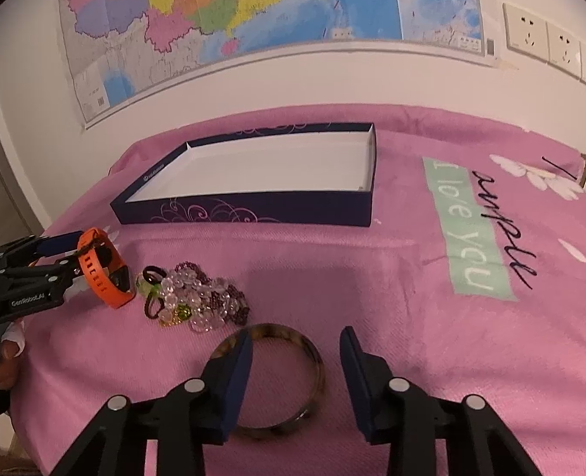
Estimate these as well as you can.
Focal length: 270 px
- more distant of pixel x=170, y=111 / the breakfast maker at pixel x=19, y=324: no breakfast maker in view
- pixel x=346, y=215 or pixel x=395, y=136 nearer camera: pixel x=346, y=215
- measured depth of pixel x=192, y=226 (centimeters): 24.5
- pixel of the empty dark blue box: x=250, y=214
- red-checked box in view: N
